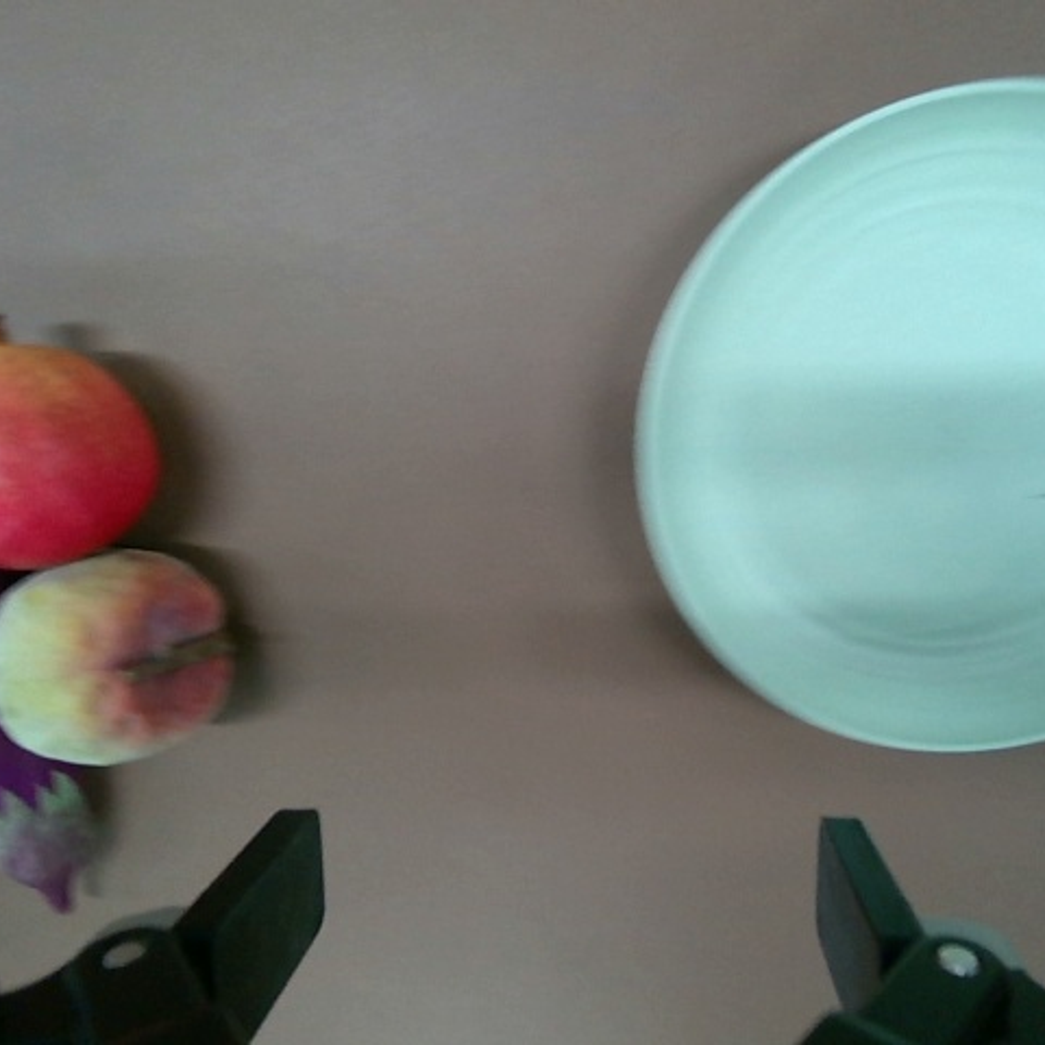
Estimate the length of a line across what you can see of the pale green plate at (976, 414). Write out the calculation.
Actual span ≈ 22.9 cm
Edges: (979, 83), (979, 750)
Span in pixels = 750 - 83 = 667 px
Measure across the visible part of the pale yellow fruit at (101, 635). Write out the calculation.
Actual span ≈ 7.3 cm
Edges: (79, 562), (138, 758)
Span in pixels = sqrt((138 - 79)^2 + (758 - 562)^2) = 205 px
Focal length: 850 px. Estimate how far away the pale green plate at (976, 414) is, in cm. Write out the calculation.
Distance = focal length * actual span / span in pixels = 850 * 22.9 / 667 = 29.2 cm
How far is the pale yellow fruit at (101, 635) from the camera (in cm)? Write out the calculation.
Distance = focal length * actual span / span in pixels = 850 * 7.3 / 205 = 30.3 cm
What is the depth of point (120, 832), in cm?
37.7
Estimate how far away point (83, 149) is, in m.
0.297
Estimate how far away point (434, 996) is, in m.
0.392
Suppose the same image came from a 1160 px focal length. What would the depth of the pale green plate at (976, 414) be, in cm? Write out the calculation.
Distance = focal length * actual span / span in pixels = 1160 * 22.9 / 667 = 39.8 cm
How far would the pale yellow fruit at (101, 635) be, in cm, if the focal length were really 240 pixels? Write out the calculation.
Distance = focal length * actual span / span in pixels = 240 * 7.3 / 205 = 8.5 cm
